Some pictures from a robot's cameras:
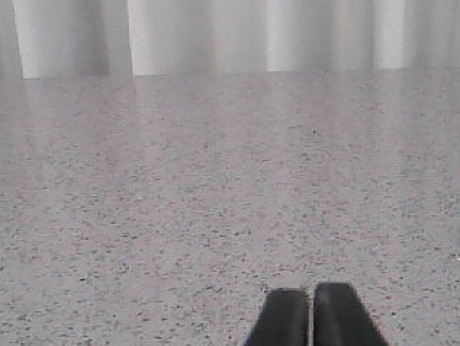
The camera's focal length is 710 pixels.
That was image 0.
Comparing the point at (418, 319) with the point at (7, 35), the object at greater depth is the point at (7, 35).
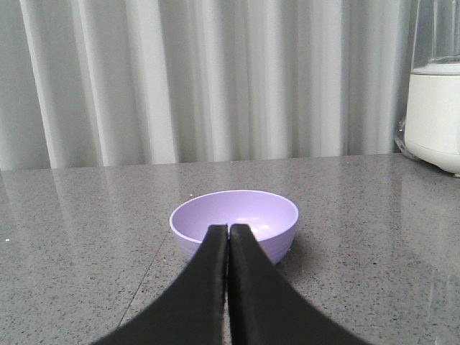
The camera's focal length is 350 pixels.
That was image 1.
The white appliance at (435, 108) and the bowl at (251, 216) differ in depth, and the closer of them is the bowl.
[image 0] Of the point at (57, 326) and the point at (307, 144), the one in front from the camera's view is the point at (57, 326).
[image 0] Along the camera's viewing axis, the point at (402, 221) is 41.7 cm out.
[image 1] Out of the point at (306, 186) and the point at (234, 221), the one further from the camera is the point at (306, 186).
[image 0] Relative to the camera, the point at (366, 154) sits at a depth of 51.9 cm.
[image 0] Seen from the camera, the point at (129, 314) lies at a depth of 35.0 cm.
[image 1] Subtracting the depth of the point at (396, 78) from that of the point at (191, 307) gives -64.7 cm.
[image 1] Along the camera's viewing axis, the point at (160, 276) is 37.0 cm out.
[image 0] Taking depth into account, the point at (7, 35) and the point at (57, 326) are 53.7 cm apart.
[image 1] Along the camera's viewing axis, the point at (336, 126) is 75.5 cm out.
